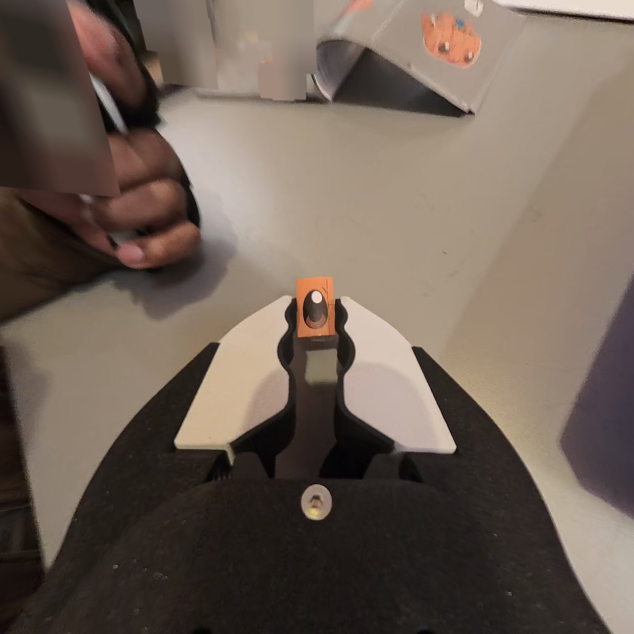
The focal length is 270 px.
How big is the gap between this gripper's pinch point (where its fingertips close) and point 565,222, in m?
0.159

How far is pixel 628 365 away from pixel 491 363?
2.27 inches

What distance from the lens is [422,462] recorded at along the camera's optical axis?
6.1 cm

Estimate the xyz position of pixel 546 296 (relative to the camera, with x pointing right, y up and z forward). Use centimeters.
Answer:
(12.8, 1.2, 14.8)

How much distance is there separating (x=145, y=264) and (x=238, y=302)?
2.52 inches

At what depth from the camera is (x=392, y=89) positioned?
0.247 meters

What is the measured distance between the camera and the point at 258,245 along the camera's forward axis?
215 millimetres

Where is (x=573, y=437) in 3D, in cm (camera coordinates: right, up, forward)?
(11.8, -5.6, 12.3)

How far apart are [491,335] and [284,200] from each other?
0.184 m

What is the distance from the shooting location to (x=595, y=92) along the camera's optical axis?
0.625ft

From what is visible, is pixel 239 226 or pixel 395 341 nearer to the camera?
pixel 395 341

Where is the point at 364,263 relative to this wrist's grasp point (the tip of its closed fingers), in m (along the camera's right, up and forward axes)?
(0.034, 0.028, 0.040)

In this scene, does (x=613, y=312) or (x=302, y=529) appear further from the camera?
(x=613, y=312)

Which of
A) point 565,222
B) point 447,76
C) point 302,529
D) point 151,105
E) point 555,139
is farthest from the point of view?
point 447,76

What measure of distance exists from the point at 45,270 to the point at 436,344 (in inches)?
12.26

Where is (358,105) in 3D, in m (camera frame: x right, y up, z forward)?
(0.039, 0.199, 0.250)

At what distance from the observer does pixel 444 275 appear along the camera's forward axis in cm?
16.7

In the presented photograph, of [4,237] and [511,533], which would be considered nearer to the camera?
[511,533]

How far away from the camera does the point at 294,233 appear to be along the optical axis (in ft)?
0.690

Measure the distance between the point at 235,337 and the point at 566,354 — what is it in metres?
0.162

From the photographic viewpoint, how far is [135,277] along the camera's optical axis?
23.8 centimetres

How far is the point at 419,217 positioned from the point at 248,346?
157 millimetres

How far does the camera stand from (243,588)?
40 millimetres

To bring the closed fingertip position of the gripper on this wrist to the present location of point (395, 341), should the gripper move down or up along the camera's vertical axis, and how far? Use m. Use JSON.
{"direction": "down", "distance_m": 0.017}

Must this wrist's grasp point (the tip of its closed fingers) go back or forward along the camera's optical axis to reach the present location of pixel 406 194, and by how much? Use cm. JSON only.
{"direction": "forward", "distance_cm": 5.4}

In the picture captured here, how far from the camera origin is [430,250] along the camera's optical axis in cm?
17.6

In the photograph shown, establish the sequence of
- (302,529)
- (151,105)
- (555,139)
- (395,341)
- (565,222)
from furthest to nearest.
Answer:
(555,139)
(565,222)
(151,105)
(395,341)
(302,529)
